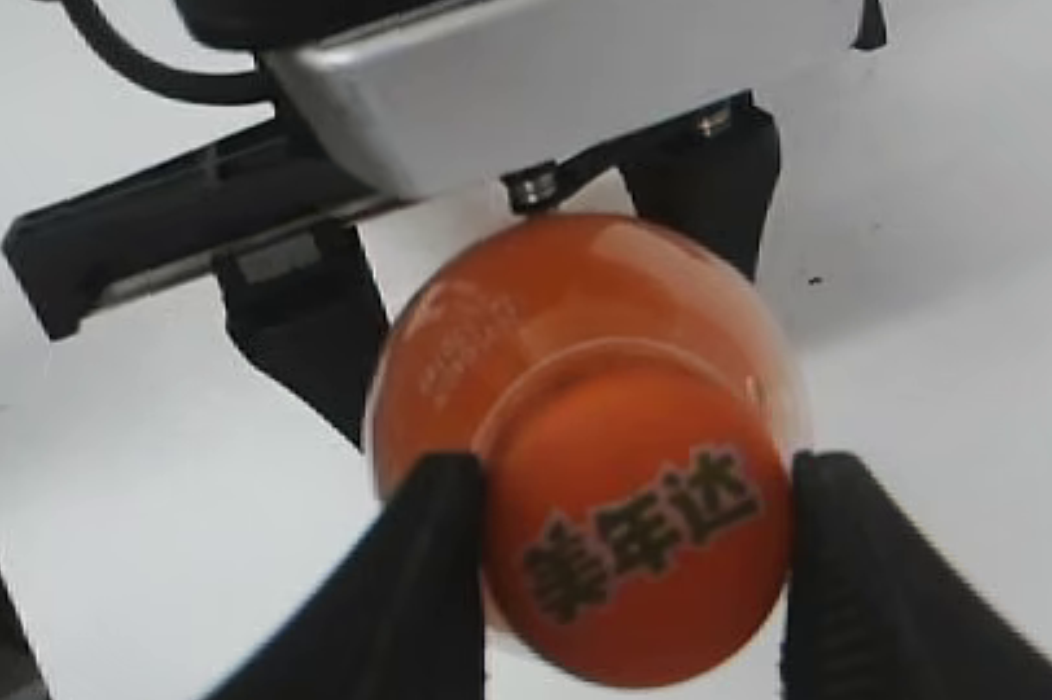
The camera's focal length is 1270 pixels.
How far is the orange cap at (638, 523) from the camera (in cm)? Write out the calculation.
Physical size ≈ 2.9 cm
Edges: (634, 688), (643, 359)
Apparent size = sqrt((643 - 634)^2 + (688 - 359)^2) = 329 px
Depth = focal length * physical size / apparent size = 1270 * 2.9 / 329 = 11.2 cm
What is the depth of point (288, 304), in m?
0.223
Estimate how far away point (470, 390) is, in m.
0.136
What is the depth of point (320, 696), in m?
0.079
